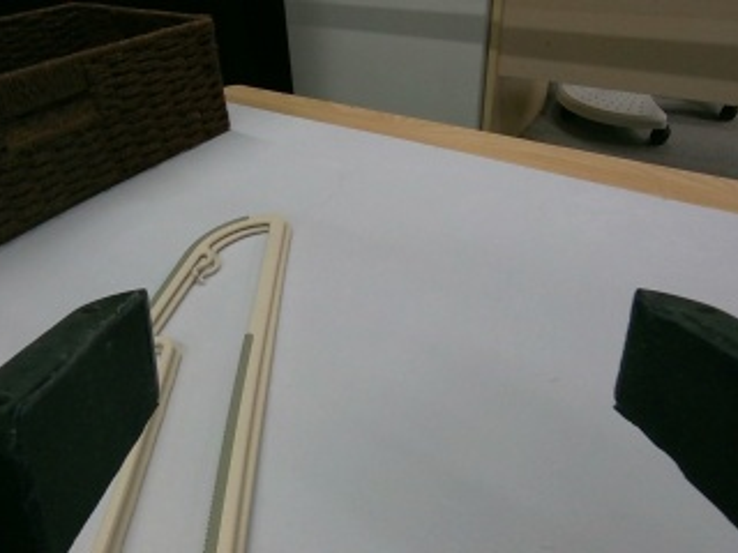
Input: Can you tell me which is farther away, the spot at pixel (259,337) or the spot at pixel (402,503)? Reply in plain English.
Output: The spot at pixel (259,337) sits farther back.
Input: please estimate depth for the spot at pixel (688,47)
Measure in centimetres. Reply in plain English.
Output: Depth: 120.9 centimeters.
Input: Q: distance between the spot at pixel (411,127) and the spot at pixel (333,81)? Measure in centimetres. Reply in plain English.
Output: They're about 120.9 centimeters apart.
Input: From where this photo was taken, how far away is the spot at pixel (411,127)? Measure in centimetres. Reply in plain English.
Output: That's 57.9 centimeters.
